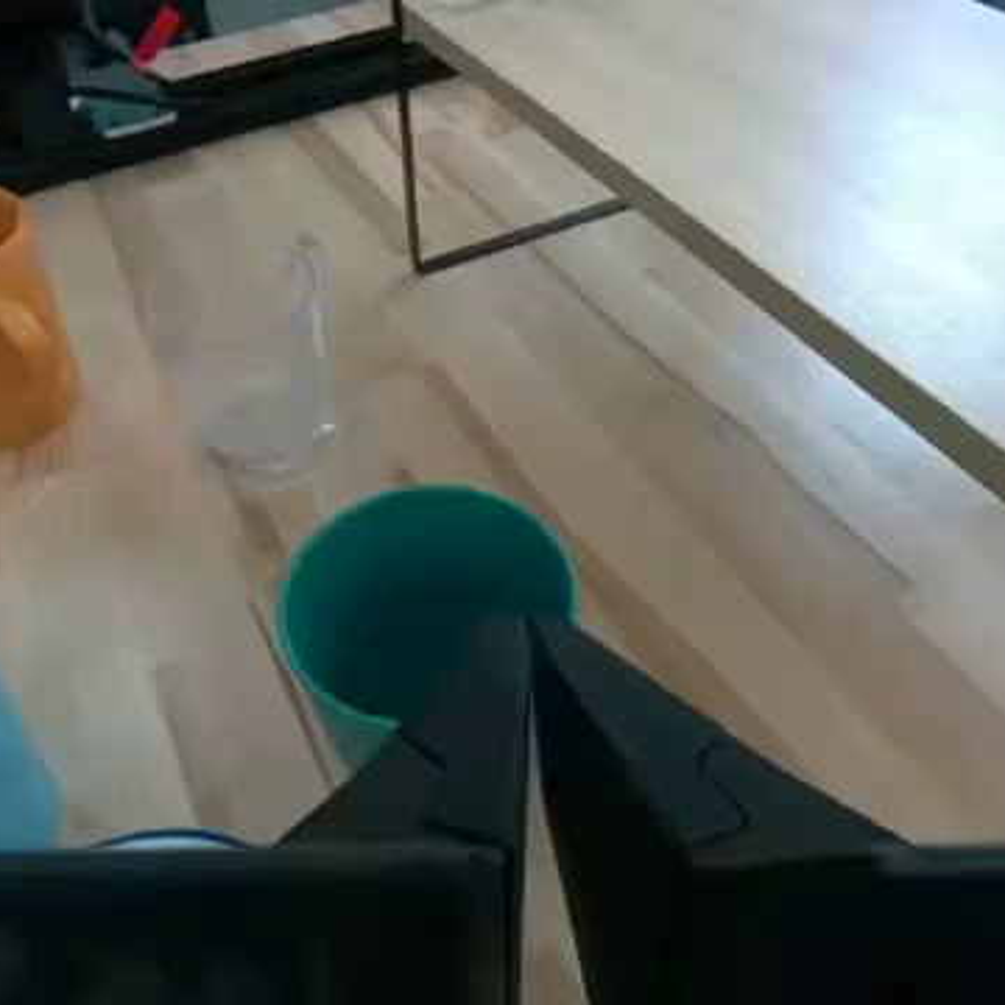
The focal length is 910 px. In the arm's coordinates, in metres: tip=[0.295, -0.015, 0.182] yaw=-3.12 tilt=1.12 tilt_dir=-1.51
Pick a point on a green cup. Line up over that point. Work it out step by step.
Green cup: at (414, 601)
Spot straight below the gripper: below the picture
Gap right in the picture ≈ -0.039 m
Gap up in the picture ≈ 0.111 m
Picture right, in the arm's axes = (cos(yaw), sin(yaw)) = (cos(-3.12), sin(-3.12)) = (-1.000, -0.022)
Picture up, in the arm's axes = (-sin(yaw), cos(yaw)) = (0.022, -1.000)
Move = gap right × picture right + gap up × picture up = -0.039 × (-1.000, -0.022) + 0.111 × (0.022, -1.000) = (0.041, -0.110) m
New position = tip + move = (0.295, -0.015) + (0.041, -0.110) = (0.336, -0.125) m
Distance to move = √(0.041² + (-0.110)²) = 0.117 m
Lined up before moving (within 0.02 m)? 0.117 ≥ 0.02, so no
